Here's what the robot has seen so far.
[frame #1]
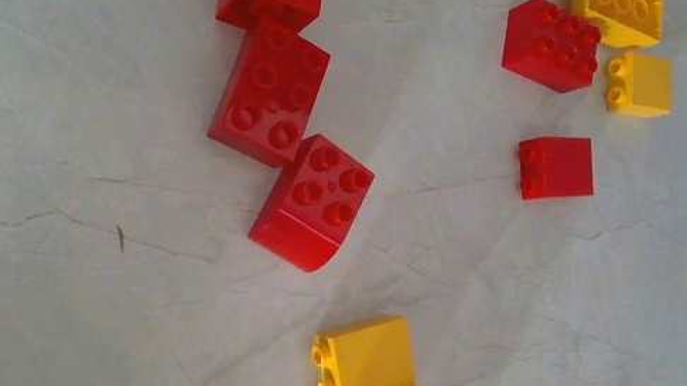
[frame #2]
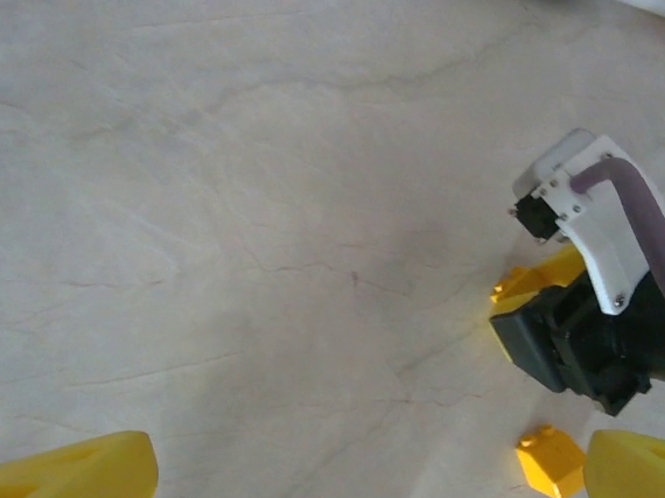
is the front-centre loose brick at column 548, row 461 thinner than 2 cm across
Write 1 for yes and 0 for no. 0
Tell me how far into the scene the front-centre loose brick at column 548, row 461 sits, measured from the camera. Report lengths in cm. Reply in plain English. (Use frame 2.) About 28.8 cm from the camera.
